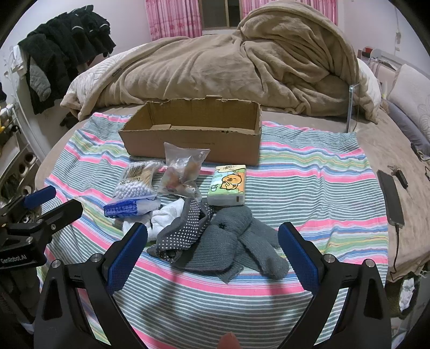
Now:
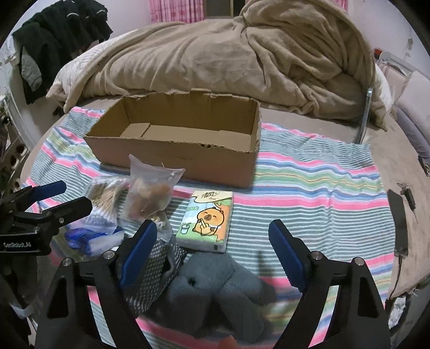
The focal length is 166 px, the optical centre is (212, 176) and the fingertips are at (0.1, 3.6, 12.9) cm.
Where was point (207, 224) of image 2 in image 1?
[230, 183]
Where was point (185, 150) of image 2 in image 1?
[209, 137]
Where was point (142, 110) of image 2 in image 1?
[163, 113]
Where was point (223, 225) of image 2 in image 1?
[241, 183]
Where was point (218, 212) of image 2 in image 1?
[237, 176]
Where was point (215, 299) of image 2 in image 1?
[240, 240]
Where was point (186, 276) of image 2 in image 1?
[217, 223]
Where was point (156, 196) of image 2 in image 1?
[189, 169]
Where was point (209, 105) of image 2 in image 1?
[221, 107]
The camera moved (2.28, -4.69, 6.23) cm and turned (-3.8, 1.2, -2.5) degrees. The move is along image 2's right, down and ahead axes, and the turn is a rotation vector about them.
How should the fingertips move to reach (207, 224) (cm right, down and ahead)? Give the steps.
In image 1: (230, 183)
Lens distortion: small
Without the rotation = (230, 183) rotated by (3.8, -1.2, 2.5) degrees = (226, 173)
Shift in y = 173 - 224 = -51 px
Pixels from centre = 173 - 176 = -3 px
Depth = (focal length * move down - pixels from centre * move ahead) / shift = (166 * (-4.69) - (-3) * 6.23) / (-51) = (-778.54 - (-18.69)) / (-51) = -759.85 / (-51) = 14.9 cm
Right of the camera: about -0.5 cm
Down from the camera: about 4.5 cm
From the fingertips = (right, down, depth) - fingertips = (-0.5, 4.5, 14.9) - (0.1, 3.6, 12.9) = (-0.6, 0.9, 2.0) cm
If I closed now, would that point be between the fingertips? no
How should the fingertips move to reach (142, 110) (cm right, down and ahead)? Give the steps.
In image 1: (163, 113)
Lens distortion: too large to triangulate
Depth by eye: about 27.9 cm
Right of the camera: about -13.4 cm
Down from the camera: about -12.6 cm
From the fingertips = (right, down, depth) - fingertips = (-13.4, -12.6, 27.9) - (0.1, 3.6, 12.9) = (-13.5, -16.2, 15.0) cm
If I closed now, would that point be between the fingertips? no
